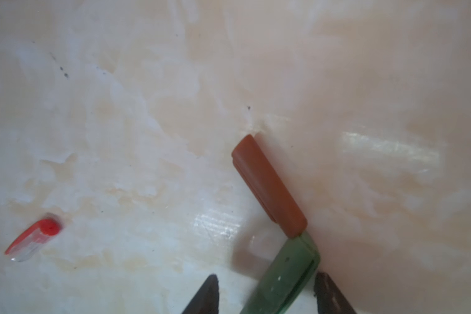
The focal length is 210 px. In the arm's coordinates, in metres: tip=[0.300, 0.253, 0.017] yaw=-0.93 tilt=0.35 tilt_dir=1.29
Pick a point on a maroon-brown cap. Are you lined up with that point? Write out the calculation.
Maroon-brown cap: at (252, 164)
Going straight down, the gripper lands at: (266, 287)
Gap right in the picture ≈ -0.006 m
Gap up in the picture ≈ 0.053 m
Picture right, in the arm's axes = (cos(yaw), sin(yaw)) = (cos(-0.93), sin(-0.93)) = (0.598, -0.802)
Picture up, in the arm's axes = (-sin(yaw), cos(yaw)) = (0.802, 0.598)
Move = gap right × picture right + gap up × picture up = -0.006 × (0.598, -0.802) + 0.053 × (0.802, 0.598) = (0.039, 0.037) m
New position = tip + move = (0.300, 0.253) + (0.039, 0.037) = (0.339, 0.290) m
Distance to move = √(0.039² + 0.037²) = 0.054 m
Lined up (within 0.02 m)? 0.054 ≥ 0.02, so no
